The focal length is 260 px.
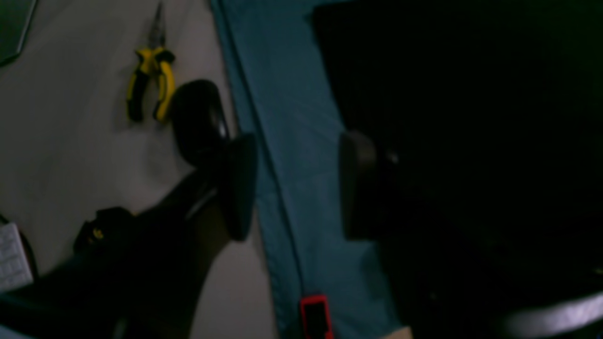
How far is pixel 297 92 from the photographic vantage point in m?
0.320

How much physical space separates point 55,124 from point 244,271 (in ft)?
1.082

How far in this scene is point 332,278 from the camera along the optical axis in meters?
0.276

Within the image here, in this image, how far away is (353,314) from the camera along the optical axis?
268mm

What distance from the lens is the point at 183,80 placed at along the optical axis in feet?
1.109

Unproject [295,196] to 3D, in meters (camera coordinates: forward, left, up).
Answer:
(0.296, 0.013, -0.028)

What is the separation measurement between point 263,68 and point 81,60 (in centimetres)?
26.7

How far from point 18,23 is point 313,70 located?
461 millimetres

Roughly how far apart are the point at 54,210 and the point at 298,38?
382 millimetres

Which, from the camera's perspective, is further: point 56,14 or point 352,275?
point 56,14

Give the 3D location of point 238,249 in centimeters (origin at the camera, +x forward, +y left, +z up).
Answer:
(29.1, 7.8, -8.8)

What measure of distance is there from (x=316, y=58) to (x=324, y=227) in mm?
211

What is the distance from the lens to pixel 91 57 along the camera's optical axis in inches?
14.08

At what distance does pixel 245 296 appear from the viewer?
0.924 ft

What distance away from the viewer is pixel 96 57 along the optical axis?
1.171 ft

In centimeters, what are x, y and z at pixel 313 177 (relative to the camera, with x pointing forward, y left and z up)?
(29.9, -0.9, -0.6)

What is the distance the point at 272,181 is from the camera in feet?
0.986

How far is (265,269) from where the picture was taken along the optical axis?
285 millimetres

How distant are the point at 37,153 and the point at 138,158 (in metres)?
0.148
